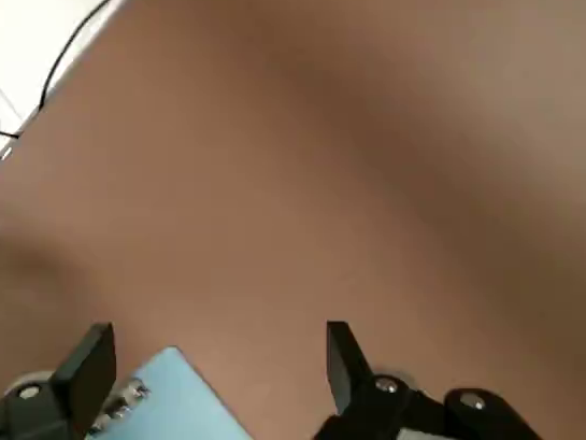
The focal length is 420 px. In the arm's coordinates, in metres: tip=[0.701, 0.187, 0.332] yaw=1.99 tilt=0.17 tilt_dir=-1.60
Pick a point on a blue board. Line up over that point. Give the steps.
Blue board: at (171, 403)
Spot straight below the gripper: (282, 219)
Error right in the image ≈ -0.131 m
Error up in the image ≈ -0.218 m
Image right, in the arm's axes = (cos(yaw), sin(yaw)) = (cos(1.99), sin(1.99)) = (-0.407, 0.913)
Image up, in the arm's axes = (-sin(yaw), cos(yaw)) = (-0.913, -0.407)
Move = error right × image right + error up × image up = -0.131 × (-0.407, 0.913) + (-0.218) × (-0.913, -0.407) = (0.252, -0.031) m
Goal = tip + move = (0.701, 0.187) + (0.252, -0.031) = (0.953, 0.156) m
Length of the move = √(0.252² + (-0.031)²) = 0.254 m
Lined up before moving (within 0.02 m)? 0.254 ≥ 0.02, so no
